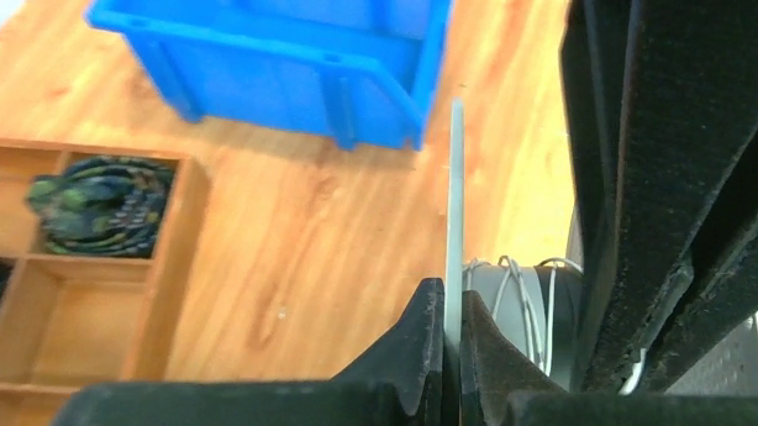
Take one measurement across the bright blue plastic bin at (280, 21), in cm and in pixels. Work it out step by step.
Physical size ~ 24.1 cm
Opposite edges: (122, 34), (444, 39)
Size in the image = sqrt((444 - 122)**2 + (39 - 34)**2) = 322 px
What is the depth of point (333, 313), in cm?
40.2
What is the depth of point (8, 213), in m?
0.41
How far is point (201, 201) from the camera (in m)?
0.42
